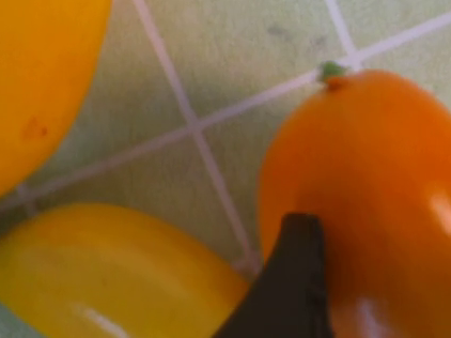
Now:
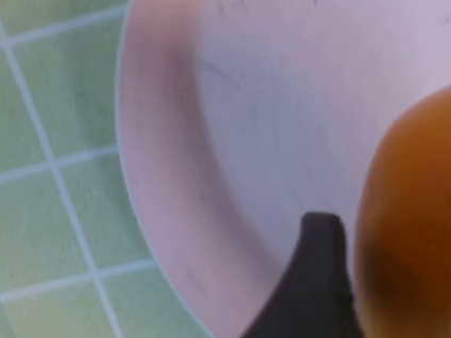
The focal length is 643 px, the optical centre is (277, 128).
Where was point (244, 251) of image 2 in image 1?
out of view
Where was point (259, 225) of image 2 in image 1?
out of view
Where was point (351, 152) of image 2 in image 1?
out of view
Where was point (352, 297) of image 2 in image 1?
on the gripper
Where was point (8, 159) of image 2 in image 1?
out of view
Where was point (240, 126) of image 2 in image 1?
out of view
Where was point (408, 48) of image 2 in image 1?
out of view
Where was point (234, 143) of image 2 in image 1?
out of view
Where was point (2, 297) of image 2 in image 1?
out of view
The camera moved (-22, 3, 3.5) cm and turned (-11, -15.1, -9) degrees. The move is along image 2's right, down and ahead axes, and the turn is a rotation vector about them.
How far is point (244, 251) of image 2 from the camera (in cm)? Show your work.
Same point in image 1: out of view, so can't triangulate
Depth ≈ 21.2 cm
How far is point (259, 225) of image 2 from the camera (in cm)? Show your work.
Same point in image 1: out of view, so can't triangulate
Depth ≈ 21.1 cm
